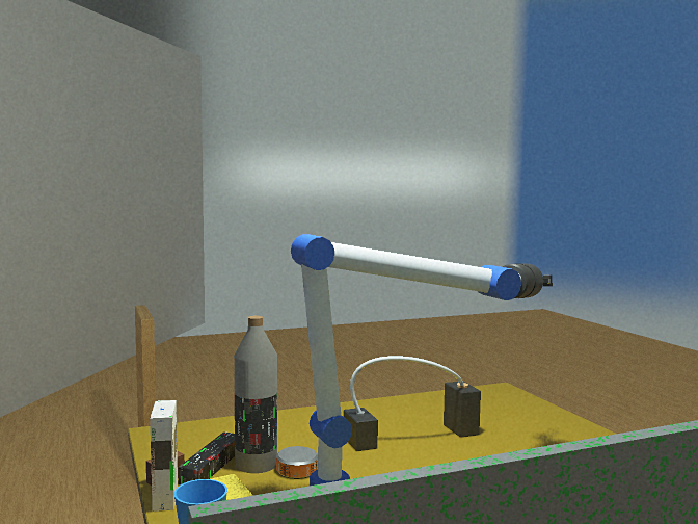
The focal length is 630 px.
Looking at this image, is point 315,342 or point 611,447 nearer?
point 611,447

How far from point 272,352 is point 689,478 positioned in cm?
74.8

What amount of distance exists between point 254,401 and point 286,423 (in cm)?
31.1

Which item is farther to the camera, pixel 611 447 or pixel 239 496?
pixel 239 496

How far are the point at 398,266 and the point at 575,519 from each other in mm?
529

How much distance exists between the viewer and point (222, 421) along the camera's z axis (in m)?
1.540

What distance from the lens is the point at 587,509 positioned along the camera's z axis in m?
0.716

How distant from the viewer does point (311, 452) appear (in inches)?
50.88

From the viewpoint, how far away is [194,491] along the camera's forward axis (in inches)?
40.12

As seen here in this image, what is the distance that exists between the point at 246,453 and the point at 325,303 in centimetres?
38.1

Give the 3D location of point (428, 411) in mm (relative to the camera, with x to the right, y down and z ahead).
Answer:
(204, 386, 1649)

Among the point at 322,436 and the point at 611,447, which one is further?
the point at 322,436

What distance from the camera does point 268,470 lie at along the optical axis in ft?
4.201

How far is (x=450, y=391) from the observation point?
1.516 m

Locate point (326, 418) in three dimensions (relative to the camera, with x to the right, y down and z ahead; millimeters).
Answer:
(-41, 286, 1156)

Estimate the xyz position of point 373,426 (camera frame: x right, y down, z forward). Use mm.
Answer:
(53, 362, 1394)

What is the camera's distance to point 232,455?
52.42 inches

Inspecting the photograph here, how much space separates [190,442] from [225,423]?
5.12 inches

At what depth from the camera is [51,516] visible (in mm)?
2517

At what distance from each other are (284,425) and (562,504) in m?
0.920

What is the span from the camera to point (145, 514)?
1.103m
